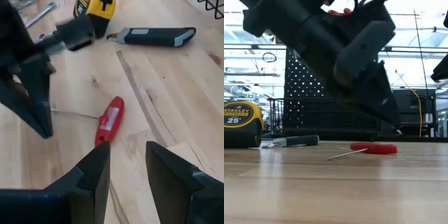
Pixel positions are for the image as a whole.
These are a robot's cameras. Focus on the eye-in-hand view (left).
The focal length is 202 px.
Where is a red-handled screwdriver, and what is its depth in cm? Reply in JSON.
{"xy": [109, 120], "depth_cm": 25.8}
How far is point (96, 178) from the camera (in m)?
0.064
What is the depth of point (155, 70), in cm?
31.2
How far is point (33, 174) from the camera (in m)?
0.248
